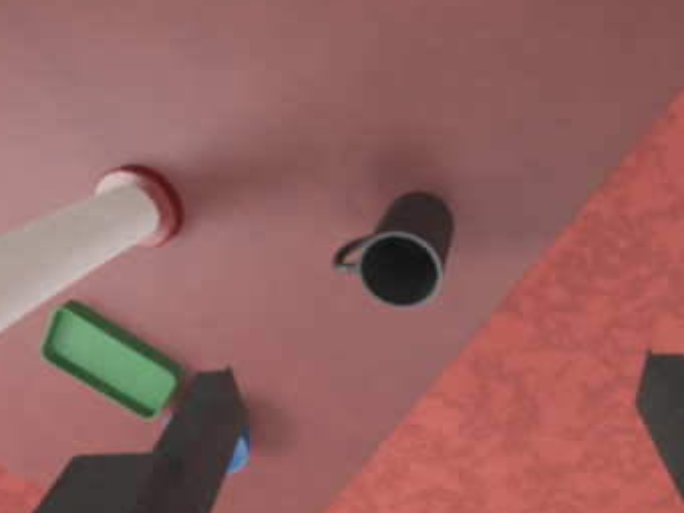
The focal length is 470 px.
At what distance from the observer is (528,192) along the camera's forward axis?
0.419 metres

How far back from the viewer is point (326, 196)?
1.607 feet

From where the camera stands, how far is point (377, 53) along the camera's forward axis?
411 mm

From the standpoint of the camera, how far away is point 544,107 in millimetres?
383

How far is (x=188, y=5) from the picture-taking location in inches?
17.69

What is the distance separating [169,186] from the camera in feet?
1.770

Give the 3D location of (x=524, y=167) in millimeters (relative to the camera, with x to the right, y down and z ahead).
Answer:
(171, -83, 411)

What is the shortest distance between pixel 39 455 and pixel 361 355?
60.1 cm

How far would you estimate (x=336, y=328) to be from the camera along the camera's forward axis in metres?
0.563

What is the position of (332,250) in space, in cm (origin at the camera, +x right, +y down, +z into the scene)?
(-0.2, -0.9, 51.6)

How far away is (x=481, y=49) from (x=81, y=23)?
14.74 inches

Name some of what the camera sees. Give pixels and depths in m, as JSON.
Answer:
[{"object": "tray", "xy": [109, 359], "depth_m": 0.698}, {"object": "mug", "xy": [401, 258], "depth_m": 0.472}]

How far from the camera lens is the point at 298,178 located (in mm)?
491
